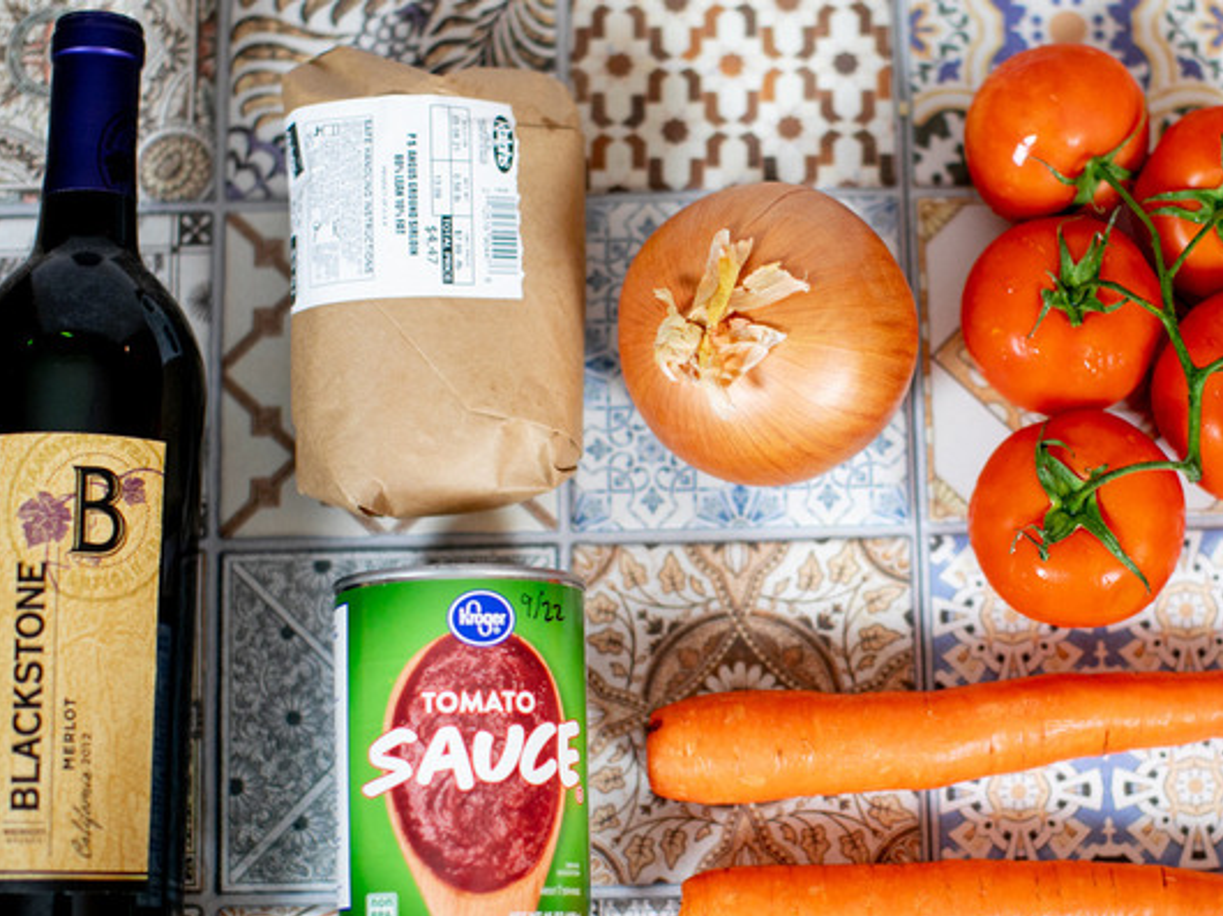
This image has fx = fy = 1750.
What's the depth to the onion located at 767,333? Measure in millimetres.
490 mm
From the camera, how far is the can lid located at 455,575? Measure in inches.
19 in
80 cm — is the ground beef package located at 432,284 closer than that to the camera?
yes
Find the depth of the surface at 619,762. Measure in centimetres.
57 cm
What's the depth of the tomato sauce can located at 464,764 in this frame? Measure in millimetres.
497 mm
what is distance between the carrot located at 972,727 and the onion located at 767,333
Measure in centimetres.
15 cm
